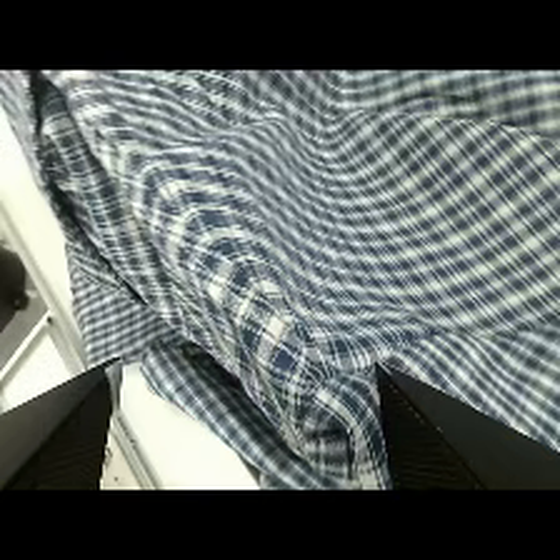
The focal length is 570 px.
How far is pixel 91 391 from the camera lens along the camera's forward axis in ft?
0.452

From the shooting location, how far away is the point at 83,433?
0.445 ft

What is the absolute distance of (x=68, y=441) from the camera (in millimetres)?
129

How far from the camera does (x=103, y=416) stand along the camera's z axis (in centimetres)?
14.6

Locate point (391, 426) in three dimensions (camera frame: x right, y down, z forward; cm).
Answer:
(3.6, 2.8, 14.0)

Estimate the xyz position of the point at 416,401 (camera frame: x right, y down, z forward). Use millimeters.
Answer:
(37, 19, 121)

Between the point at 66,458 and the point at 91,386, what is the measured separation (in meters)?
0.019

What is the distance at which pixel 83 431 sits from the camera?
136mm

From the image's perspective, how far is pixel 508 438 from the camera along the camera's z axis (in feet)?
0.324

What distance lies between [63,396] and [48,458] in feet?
0.053

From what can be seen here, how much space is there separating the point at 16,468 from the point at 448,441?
0.266ft

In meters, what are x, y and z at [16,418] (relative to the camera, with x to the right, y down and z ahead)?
(-0.047, 0.022, 0.119)

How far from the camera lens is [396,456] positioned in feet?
0.458

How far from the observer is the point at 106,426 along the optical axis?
0.149 meters

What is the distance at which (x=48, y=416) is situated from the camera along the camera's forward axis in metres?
0.123
